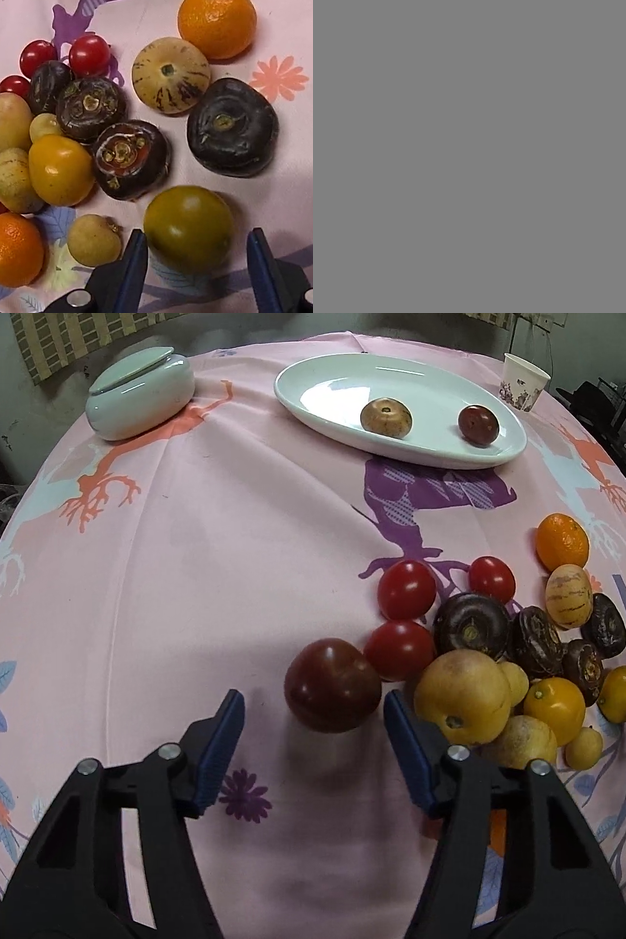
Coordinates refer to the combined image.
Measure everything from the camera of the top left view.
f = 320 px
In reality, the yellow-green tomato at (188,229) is 40 mm wide.
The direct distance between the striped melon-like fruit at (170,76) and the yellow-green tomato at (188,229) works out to 79 mm.
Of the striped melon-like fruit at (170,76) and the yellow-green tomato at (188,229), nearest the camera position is the yellow-green tomato.
